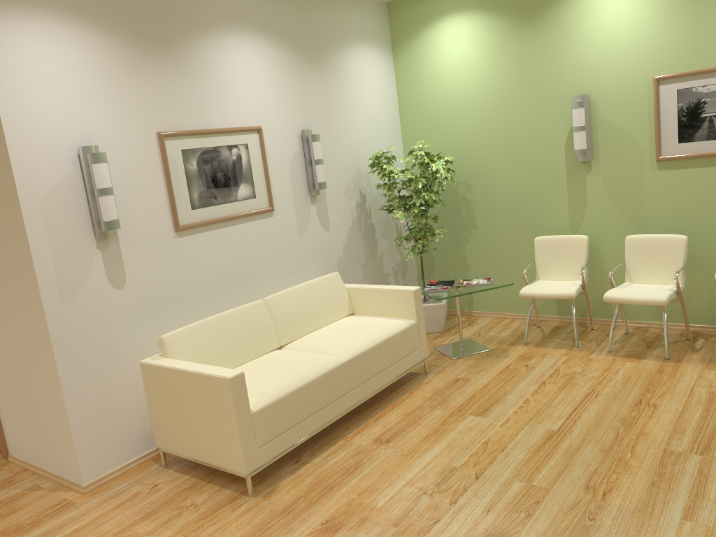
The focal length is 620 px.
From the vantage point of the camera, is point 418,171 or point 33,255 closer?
point 33,255

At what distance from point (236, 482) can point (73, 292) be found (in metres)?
1.54

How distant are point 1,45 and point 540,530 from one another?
3841 mm

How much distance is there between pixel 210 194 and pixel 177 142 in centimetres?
46

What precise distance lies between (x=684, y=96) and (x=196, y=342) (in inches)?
168

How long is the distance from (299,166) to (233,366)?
1965 millimetres

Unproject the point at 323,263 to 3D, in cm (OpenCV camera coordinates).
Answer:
(-32, -4, 570)

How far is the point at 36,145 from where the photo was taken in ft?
11.9

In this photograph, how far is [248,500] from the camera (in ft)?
11.7

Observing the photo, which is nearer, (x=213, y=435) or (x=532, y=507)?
(x=532, y=507)

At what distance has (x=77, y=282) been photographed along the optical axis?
12.6 ft

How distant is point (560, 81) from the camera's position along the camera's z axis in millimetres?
5593

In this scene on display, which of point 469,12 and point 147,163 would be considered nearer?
point 147,163

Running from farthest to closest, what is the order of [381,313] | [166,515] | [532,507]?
1. [381,313]
2. [166,515]
3. [532,507]

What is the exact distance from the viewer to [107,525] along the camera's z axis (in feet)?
11.5

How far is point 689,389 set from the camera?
4270 millimetres

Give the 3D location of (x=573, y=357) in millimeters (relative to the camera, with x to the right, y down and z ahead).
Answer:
(1778, 735, 5111)

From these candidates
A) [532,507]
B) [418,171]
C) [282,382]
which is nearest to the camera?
[532,507]

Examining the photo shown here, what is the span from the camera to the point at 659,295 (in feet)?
15.7

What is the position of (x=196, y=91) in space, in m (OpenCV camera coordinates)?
(-1.18, -1.29, 4.54)

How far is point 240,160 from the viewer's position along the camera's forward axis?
4880mm

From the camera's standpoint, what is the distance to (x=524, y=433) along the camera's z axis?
12.9 ft

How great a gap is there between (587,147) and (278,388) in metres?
3.51
